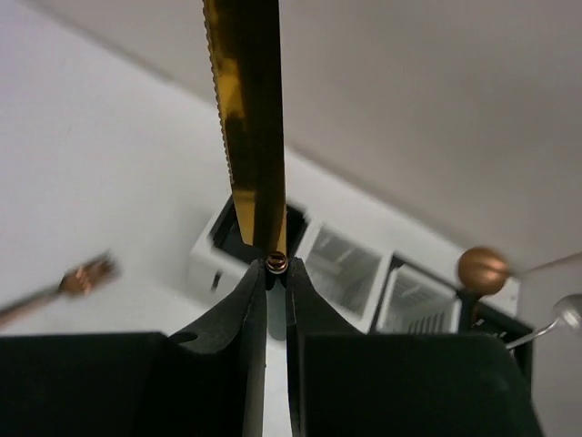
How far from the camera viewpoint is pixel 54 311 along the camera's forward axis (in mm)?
393

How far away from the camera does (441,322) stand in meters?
0.40

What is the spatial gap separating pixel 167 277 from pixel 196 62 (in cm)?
30.6

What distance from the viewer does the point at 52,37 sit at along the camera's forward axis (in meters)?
0.54

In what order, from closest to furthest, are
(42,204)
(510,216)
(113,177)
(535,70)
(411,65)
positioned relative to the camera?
(535,70), (411,65), (42,204), (113,177), (510,216)

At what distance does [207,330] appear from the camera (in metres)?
0.08

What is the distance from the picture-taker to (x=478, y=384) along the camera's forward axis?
0.03 meters

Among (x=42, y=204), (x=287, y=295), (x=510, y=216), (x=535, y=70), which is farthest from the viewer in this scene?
(x=510, y=216)

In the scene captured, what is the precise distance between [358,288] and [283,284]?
295mm

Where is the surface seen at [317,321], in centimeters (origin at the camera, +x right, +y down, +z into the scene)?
(0.6, 2.3, 8.3)

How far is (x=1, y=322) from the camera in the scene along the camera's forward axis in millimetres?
373

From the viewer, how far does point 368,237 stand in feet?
1.80

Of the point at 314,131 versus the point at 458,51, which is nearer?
the point at 458,51

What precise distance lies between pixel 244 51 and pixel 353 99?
16.46 inches

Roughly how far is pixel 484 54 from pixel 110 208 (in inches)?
18.20

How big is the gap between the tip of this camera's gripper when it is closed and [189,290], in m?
0.32

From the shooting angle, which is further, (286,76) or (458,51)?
(286,76)

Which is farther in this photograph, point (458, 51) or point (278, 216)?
point (458, 51)

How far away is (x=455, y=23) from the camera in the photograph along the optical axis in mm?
343

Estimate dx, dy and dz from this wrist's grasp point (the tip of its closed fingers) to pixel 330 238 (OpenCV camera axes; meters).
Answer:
(0.046, -0.001, 0.243)

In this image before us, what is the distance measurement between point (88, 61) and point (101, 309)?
1.242 feet

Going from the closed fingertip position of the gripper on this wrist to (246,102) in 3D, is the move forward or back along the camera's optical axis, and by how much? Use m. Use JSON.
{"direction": "back", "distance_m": 0.071}

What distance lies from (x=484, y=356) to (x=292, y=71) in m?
0.48

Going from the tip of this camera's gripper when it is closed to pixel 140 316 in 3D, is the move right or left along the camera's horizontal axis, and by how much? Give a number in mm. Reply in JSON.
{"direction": "left", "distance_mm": 172}

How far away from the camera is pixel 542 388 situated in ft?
1.56

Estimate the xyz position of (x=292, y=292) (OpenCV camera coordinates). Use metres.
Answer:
(0.000, 0.021, 0.104)

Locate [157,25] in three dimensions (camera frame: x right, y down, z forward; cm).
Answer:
(-18.6, -27.0, 49.0)
